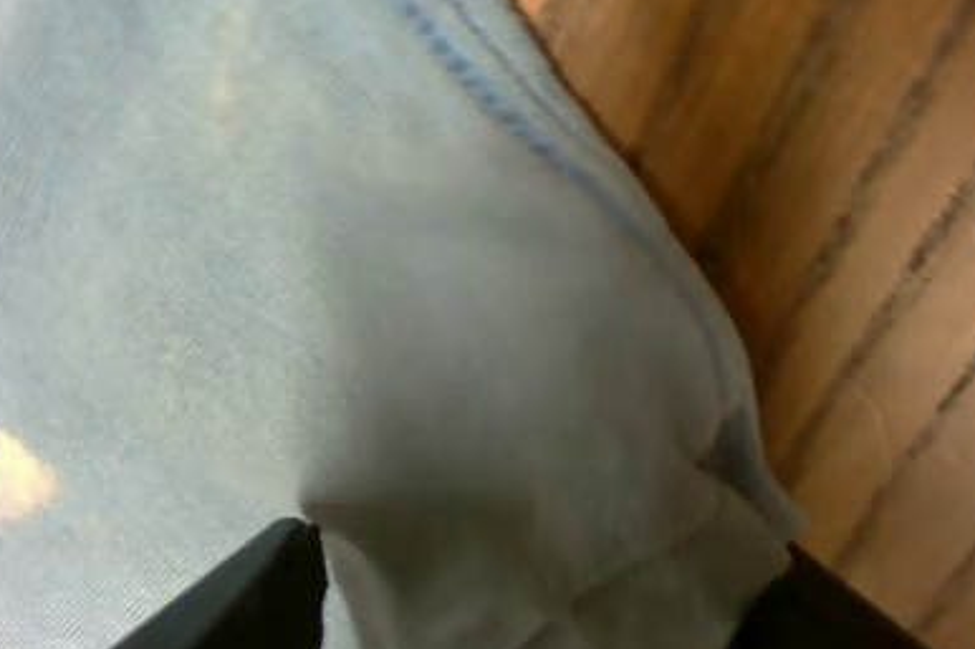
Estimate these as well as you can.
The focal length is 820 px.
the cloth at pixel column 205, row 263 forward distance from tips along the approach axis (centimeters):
1.5
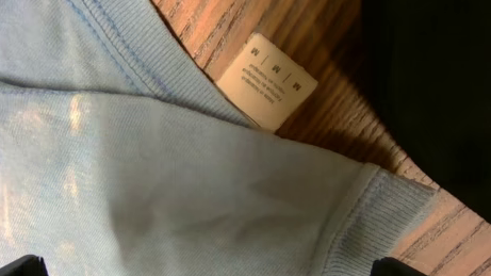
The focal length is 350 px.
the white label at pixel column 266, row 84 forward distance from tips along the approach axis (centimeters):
4.0
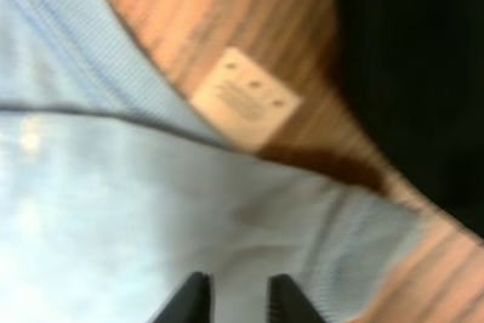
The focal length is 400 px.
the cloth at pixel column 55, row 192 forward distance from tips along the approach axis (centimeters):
4.0
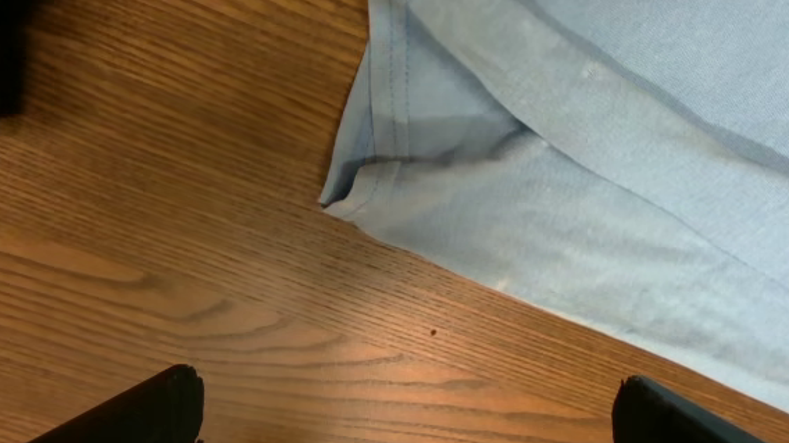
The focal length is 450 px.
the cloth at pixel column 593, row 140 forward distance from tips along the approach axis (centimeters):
11.8
